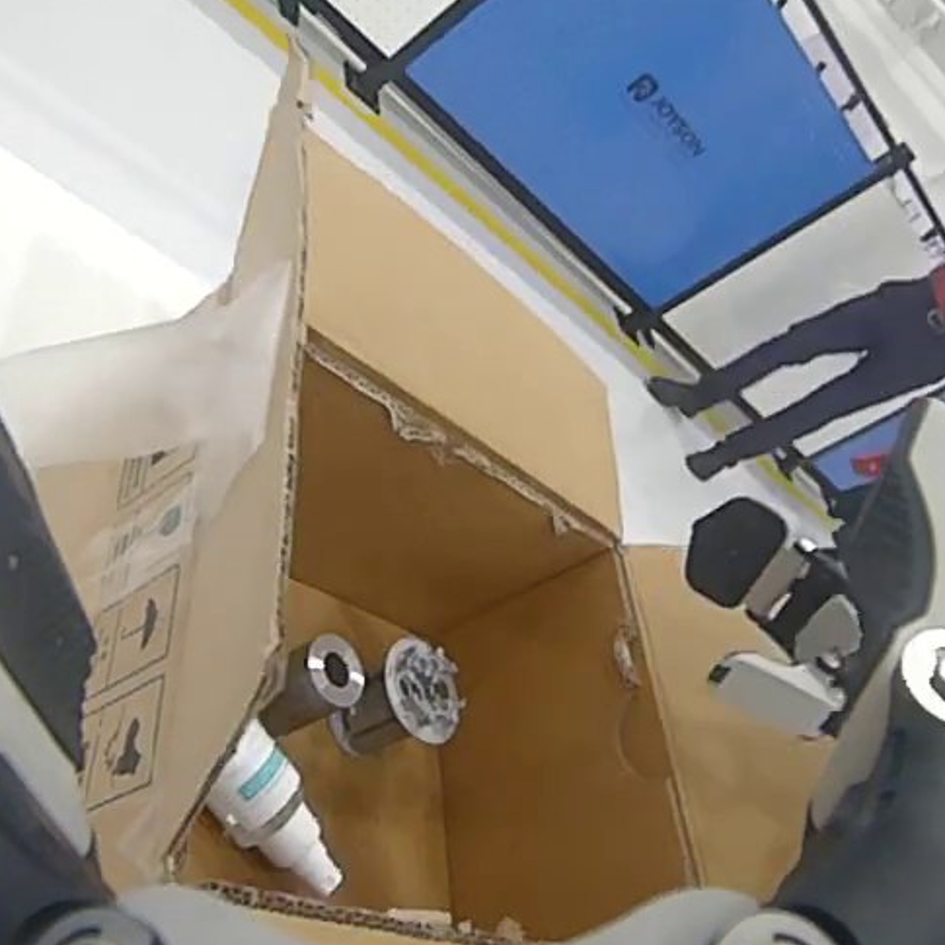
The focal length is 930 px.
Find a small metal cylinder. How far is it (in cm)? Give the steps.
Pixel: (417, 700)
Endpoints: (366, 756), (449, 658)
Size in the image = √((449 - 366)² + (756 - 658)²) = 128 px
True size ≈ 7.1 cm
Distance = focal length × true size / size in the image = 930 × 7.1 / 128 = 51.6 cm
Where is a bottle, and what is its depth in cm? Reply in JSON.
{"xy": [262, 792], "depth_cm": 41.4}
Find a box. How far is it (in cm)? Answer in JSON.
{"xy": [425, 478], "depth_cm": 48.8}
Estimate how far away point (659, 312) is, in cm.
357.3
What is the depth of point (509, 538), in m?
0.54
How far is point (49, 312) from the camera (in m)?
0.52
